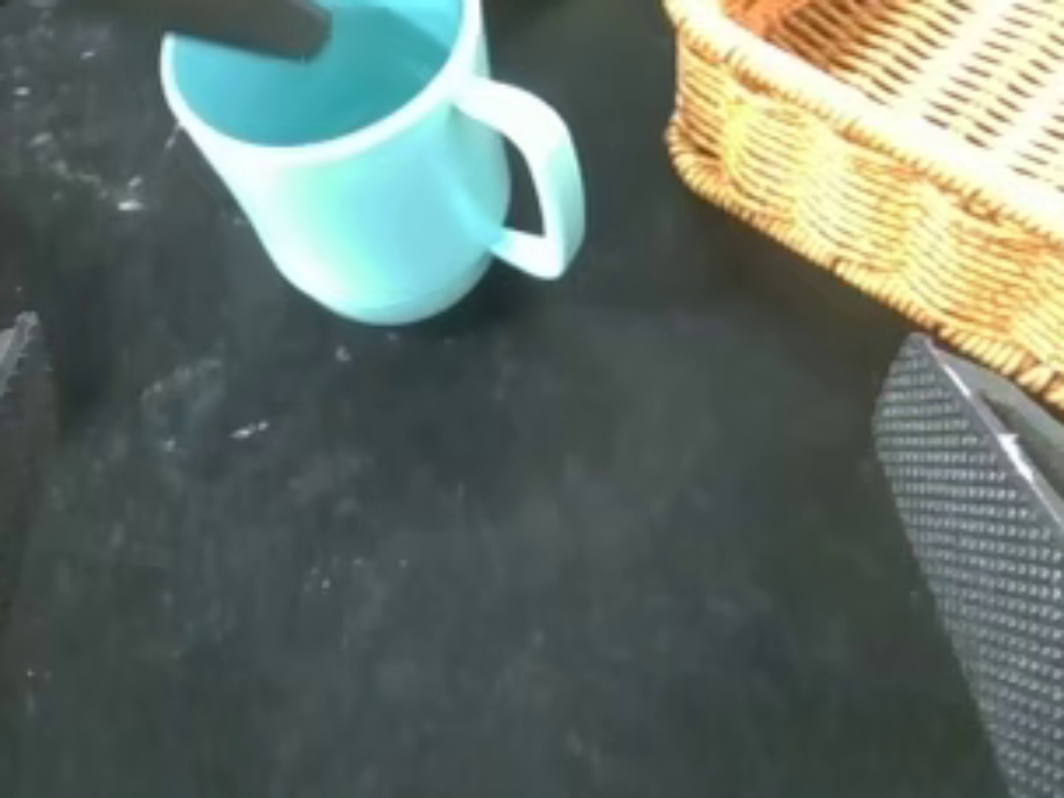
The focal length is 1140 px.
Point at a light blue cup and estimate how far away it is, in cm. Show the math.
Pixel: (376, 250)
Edges: (242, 204), (486, 60)
Apparent size = √((486 - 242)² + (204 - 60)²) = 283 px
True size ≈ 6.9 cm
Distance from the camera = focal length · true size / apparent size = 1140 · 6.9 / 283 = 27.8 cm
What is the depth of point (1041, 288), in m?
0.263
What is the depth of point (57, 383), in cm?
36.9
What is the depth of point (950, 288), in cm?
28.6
